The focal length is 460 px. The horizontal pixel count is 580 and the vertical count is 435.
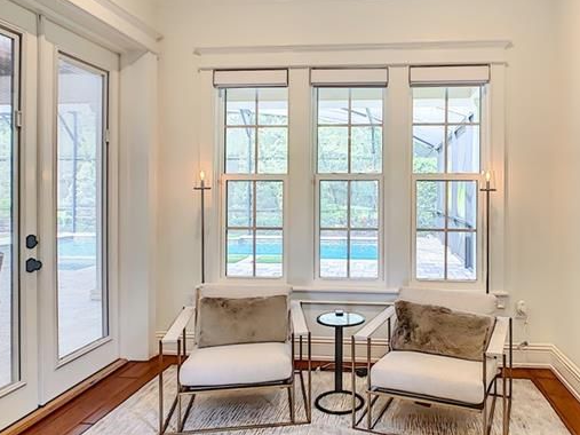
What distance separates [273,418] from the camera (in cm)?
279

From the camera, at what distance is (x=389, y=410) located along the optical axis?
9.26 feet

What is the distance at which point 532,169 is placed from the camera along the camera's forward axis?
10.7ft

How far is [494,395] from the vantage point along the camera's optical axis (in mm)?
2644

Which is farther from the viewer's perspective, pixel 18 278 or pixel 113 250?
pixel 113 250

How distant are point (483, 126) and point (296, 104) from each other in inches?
58.5

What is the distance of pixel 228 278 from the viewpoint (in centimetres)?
391

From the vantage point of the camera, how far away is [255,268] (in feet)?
12.7

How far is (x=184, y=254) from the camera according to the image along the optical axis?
392 centimetres

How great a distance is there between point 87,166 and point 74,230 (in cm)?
48

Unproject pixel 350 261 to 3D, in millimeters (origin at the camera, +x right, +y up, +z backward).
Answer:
(509, -359, -3717)

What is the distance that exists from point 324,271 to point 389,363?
4.27ft

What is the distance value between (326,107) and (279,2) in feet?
2.90

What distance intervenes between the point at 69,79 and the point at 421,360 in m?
2.93

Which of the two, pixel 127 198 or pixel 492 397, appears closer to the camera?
pixel 492 397

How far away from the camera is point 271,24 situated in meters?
3.66

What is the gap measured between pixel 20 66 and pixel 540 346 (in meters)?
3.96

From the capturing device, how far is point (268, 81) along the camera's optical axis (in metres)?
3.71

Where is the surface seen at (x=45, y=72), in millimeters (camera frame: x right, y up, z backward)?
(-1471, 886, -2997)

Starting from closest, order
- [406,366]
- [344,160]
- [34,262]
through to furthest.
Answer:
[406,366], [34,262], [344,160]

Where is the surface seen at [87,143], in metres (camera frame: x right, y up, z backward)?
(-1.43, 0.53, -3.49)

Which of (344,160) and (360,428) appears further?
(344,160)

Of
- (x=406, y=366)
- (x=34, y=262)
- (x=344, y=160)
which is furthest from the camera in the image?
(x=344, y=160)
